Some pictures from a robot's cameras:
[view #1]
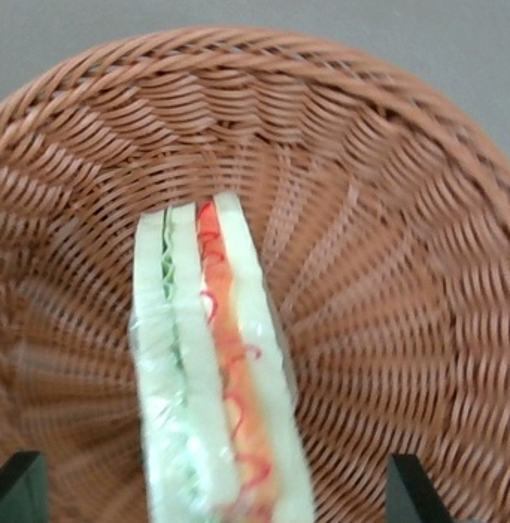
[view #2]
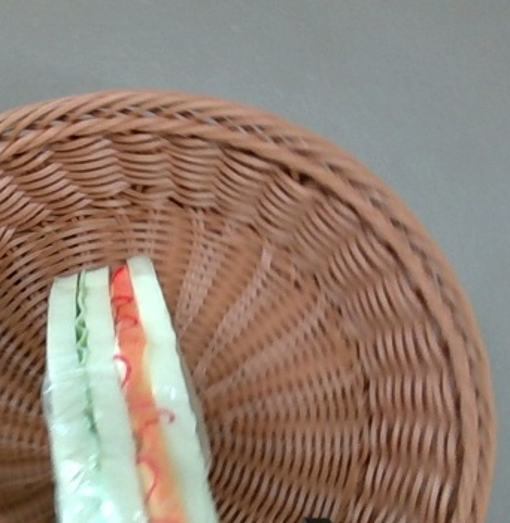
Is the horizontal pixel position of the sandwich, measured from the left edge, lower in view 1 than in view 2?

no

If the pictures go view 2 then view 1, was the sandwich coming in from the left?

yes

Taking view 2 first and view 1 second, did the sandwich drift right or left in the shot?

right

